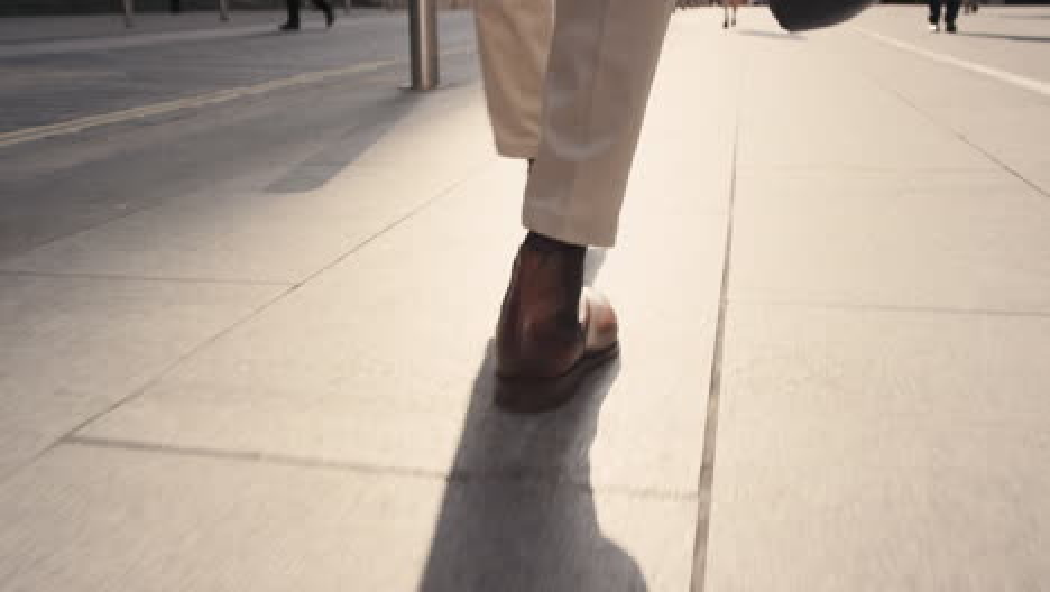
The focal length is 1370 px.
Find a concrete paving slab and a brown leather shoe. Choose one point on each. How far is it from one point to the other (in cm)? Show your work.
Concrete paving slab: pixel (438, 328), depth ≈ 135.2 cm
Brown leather shoe: pixel (550, 330), depth ≈ 119.4 cm
Gap in the image plane ≈ 10.7 cm
Depth gap = 135.2 − 119.4 = 15.8 cm
Distance = √(gap in the image plane² + depth gap²) = √(10.7² + 15.8²) = 19.1 cm
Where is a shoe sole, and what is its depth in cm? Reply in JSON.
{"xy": [548, 386], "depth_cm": 118.1}
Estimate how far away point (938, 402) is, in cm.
116.7
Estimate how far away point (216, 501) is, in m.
1.03
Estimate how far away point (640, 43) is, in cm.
110.4
